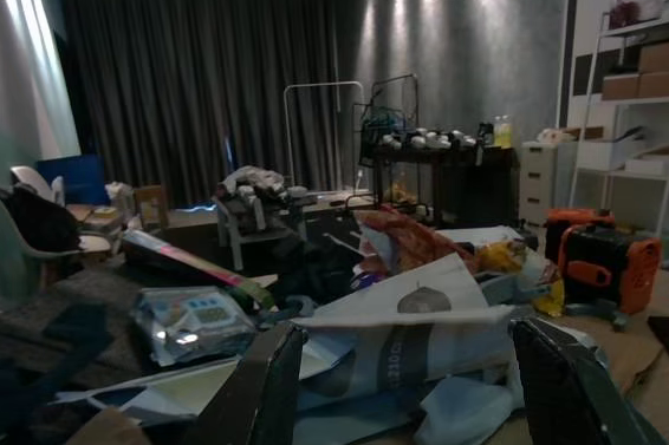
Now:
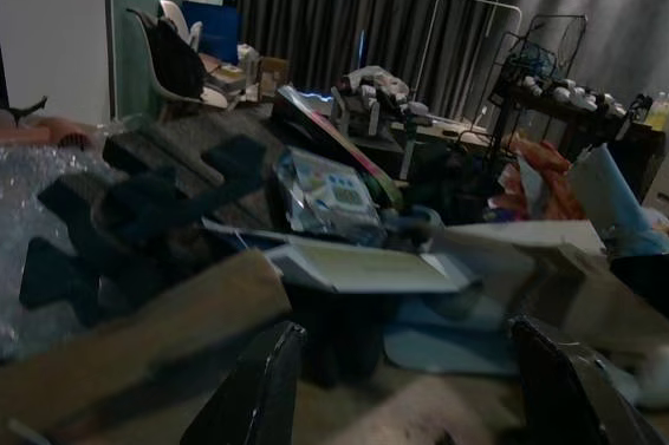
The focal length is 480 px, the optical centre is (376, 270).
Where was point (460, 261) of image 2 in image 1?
[328, 339]
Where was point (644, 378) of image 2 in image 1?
[512, 384]
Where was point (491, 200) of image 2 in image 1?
[356, 267]
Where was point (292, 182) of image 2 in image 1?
[151, 322]
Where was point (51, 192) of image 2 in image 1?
out of view
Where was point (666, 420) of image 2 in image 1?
hidden
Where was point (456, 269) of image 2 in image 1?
[324, 348]
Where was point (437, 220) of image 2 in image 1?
[309, 304]
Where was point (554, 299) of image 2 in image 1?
[414, 345]
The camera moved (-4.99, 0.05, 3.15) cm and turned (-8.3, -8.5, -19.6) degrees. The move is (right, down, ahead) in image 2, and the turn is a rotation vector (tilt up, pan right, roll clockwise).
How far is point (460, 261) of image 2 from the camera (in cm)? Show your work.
Match in image 1: (328, 339)
Lens distortion: small
Corrected for the turn = (328, 339) rotated by (8.3, 8.5, 19.6) degrees = (390, 262)
Parallax in x = 390 − 460 = -70 px
Pixels from centre = 390 − 376 = 14 px
Depth = (focal length × move right − pixels from centre × move ahead) / parallax = (480 × (-4.99) − 14 × 3.15) / (-70) = (-2395.2 − 44.1) / (-70) = -2439.3 / (-70) = 34.8 cm
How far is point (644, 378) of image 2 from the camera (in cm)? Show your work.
Match in image 1: (512, 384)
Lens distortion: small
Corrected for the turn = (512, 384) rotated by (8.3, 8.5, 19.6) degrees = (550, 369)
Parallax in x = 550 − 644 = -94 px
Pixels from centre = 550 − 376 = 174 px
Depth = (focal length × move right − pixels from centre × move ahead) / parallax = (480 × (-4.99) − 174 × 3.15) / (-94) = (-2395.2 − 548.1) / (-94) = -2943.3 / (-94) = 31.3 cm
